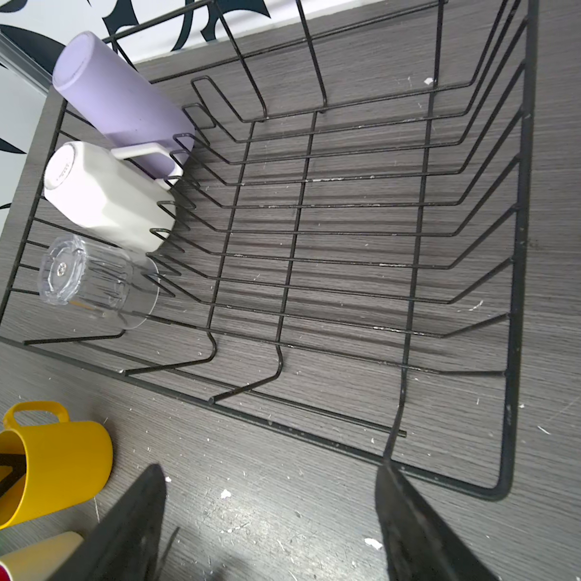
To fit around the lilac tumbler, the fingers should spread 7 cm.
From the lens, the yellow mug is about 33 cm away.
